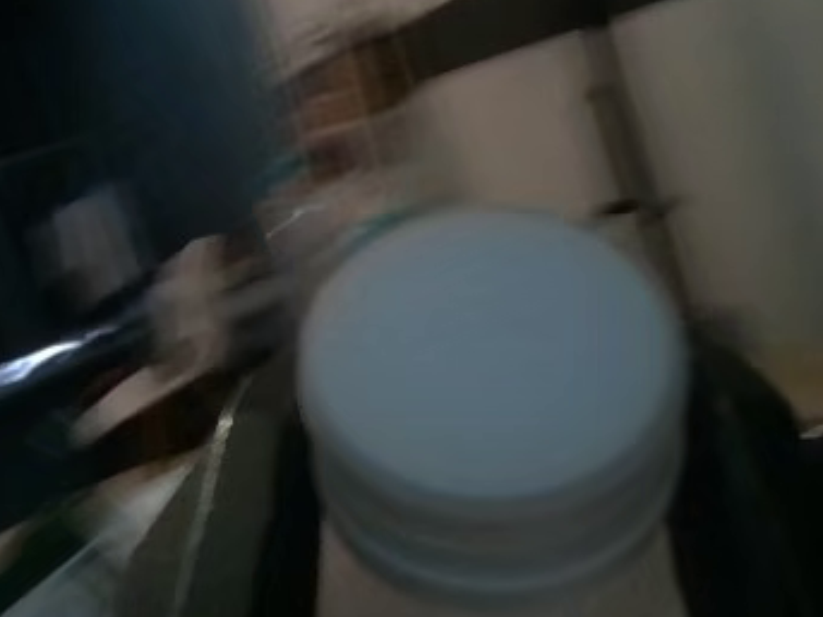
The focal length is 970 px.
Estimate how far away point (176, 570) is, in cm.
7.1
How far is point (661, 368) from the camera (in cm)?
8.3
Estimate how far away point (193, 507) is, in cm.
7.5
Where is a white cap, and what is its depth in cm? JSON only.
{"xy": [490, 392], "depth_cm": 8.1}
